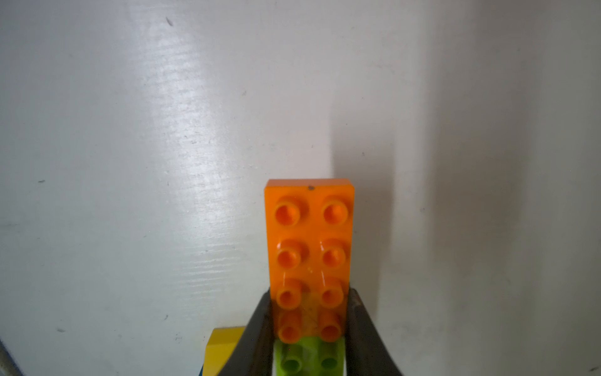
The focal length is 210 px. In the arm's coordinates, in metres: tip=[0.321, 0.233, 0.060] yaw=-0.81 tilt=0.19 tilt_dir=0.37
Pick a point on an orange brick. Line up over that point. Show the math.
Orange brick: at (308, 227)
Going straight down, the gripper lands at: (305, 305)
Error right in the image ≈ 0.001 m
Error up in the image ≈ 0.039 m
Image right, in the arm's axes = (cos(yaw), sin(yaw)) = (cos(-0.81), sin(-0.81)) = (0.689, -0.724)
Image up, in the arm's axes = (-sin(yaw), cos(yaw)) = (0.724, 0.689)
Move = error right * image right + error up * image up = 0.001 * (0.689, -0.724) + 0.039 * (0.724, 0.689) = (0.029, 0.026) m
New position = tip + move = (0.321, 0.233) + (0.029, 0.026) = (0.350, 0.259) m
Length of the move = sqrt(0.029^2 + 0.026^2) = 0.039 m
Lined up before the move (within 0.02 m)? 0.039 >= 0.02, so no
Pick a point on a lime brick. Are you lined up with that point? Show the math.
Lime brick: at (308, 357)
Going straight down, the gripper lands at: (305, 305)
Error right in the image ≈ 0.001 m
Error up in the image ≈ -0.018 m
Image right, in the arm's axes = (cos(yaw), sin(yaw)) = (cos(-0.81), sin(-0.81)) = (0.689, -0.724)
Image up, in the arm's axes = (-sin(yaw), cos(yaw)) = (0.724, 0.689)
Move = error right * image right + error up * image up = 0.001 * (0.689, -0.724) + (-0.018) * (0.724, 0.689) = (-0.012, -0.013) m
New position = tip + move = (0.321, 0.233) + (-0.012, -0.013) = (0.309, 0.220) m
Length of the move = sqrt((-0.012)^2 + (-0.013)^2) = 0.018 m
Lined up (within 0.02 m)? 0.018 < 0.02, so yes
